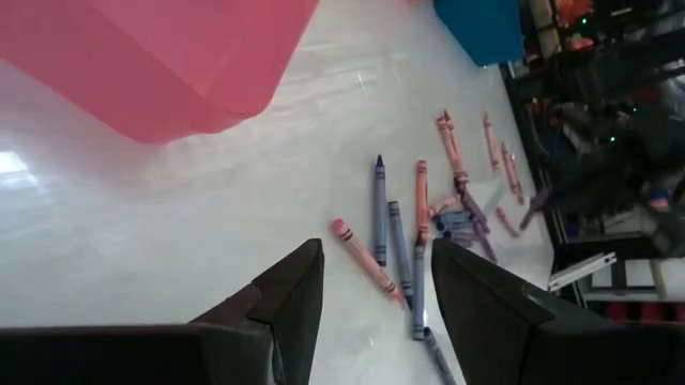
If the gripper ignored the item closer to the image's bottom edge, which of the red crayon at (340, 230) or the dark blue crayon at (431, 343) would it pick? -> The red crayon.
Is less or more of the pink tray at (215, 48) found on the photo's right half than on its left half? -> Less.
